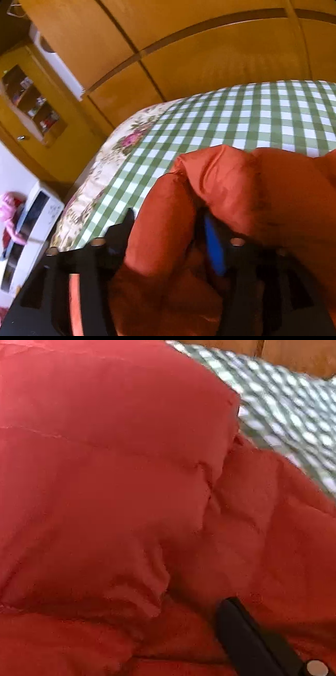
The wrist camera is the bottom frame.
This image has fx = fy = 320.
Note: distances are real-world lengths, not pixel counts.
Operator: Straight-line distance, the spot at pixel (x=104, y=598) to the spot at pixel (x=213, y=358)?
Robot: Roughly 0.402 metres.
Operator: Straight-line distance, the spot at pixel (x=79, y=614) to the spot at pixel (x=69, y=399)?
Robot: Roughly 0.079 metres.
Operator: Straight-line distance, the spot at pixel (x=26, y=551) to the spot at pixel (x=152, y=418)?
Robot: Roughly 0.068 metres.
